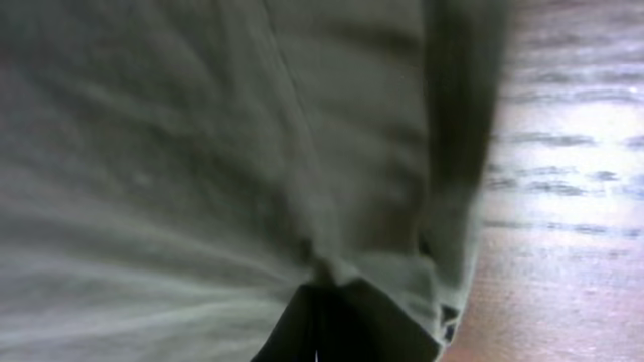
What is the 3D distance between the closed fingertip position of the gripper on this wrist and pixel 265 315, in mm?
27

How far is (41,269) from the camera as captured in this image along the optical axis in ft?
0.394

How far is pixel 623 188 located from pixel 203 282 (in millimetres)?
108

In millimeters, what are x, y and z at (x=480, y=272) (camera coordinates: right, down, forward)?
(39, 22, 79)

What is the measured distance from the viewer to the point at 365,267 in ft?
0.280

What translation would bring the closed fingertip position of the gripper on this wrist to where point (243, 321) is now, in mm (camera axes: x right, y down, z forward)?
(-27, 16, 21)

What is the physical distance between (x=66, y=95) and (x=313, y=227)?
63mm

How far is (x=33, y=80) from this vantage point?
0.231 ft

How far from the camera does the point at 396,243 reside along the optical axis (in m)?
0.079

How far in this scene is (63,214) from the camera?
0.319ft

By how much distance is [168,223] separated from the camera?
0.299 ft

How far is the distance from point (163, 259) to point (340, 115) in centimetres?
7.6

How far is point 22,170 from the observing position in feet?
0.289

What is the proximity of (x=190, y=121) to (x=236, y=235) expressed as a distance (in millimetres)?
35

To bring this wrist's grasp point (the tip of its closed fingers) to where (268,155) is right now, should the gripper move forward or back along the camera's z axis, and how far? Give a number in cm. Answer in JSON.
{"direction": "back", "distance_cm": 2.2}

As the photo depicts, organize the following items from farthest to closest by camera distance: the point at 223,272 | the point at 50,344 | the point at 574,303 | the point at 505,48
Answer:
the point at 50,344 → the point at 223,272 → the point at 574,303 → the point at 505,48

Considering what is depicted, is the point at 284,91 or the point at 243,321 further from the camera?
the point at 243,321

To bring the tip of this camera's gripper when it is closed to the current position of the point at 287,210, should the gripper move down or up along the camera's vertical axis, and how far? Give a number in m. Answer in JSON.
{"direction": "up", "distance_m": 0.027}

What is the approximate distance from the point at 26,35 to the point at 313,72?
5.8cm

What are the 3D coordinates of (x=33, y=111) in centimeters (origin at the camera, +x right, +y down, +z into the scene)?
(-6.6, -1.6, 7.5)

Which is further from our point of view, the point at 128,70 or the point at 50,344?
the point at 50,344

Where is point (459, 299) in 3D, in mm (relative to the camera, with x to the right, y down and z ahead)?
(38, 32, 87)

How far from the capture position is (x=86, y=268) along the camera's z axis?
4.50 inches

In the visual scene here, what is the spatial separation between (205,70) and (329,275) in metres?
0.060

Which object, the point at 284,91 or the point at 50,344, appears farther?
the point at 50,344

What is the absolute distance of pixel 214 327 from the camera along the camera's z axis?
0.401 ft

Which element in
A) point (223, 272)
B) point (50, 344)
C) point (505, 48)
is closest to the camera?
point (505, 48)
